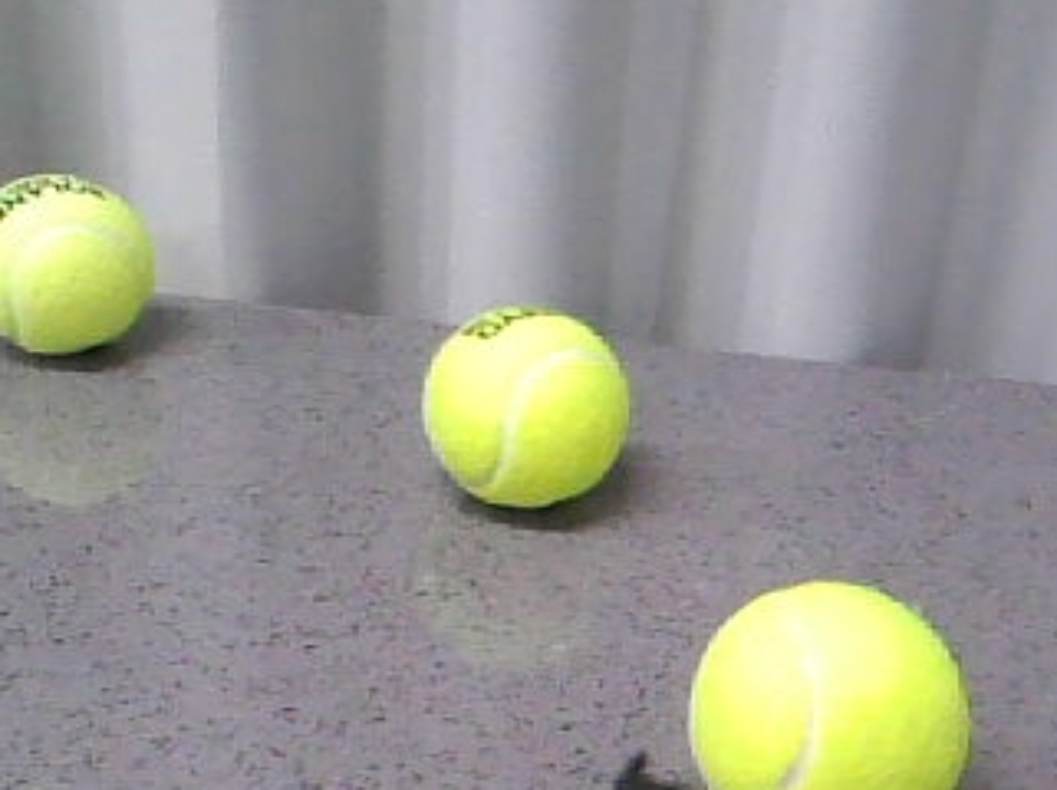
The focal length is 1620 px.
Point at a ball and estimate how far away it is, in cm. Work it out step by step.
Position in the image: (824, 692)
Opposite edges: (689, 722), (969, 722)
Size in pixels = 969 - 689 = 280 px
Physical size ≈ 6.6 cm
Distance = focal length * physical size / size in pixels = 1620 * 6.6 / 280 = 38.2 cm
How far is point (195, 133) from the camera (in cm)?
65.4
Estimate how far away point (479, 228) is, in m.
0.674
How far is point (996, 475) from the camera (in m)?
0.603
